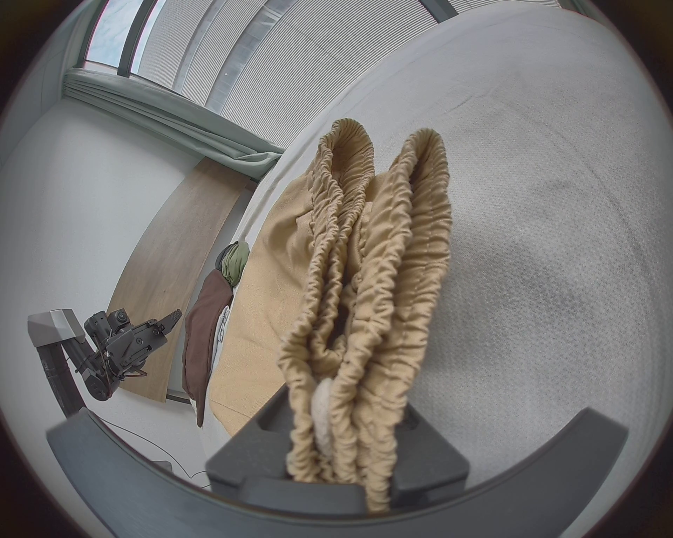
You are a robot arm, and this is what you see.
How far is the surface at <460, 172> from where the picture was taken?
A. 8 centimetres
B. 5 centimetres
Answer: A. 8 centimetres
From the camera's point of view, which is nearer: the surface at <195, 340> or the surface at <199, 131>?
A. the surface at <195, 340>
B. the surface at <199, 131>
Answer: A. the surface at <195, 340>
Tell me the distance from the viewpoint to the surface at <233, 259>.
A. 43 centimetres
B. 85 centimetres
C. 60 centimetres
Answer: A. 43 centimetres
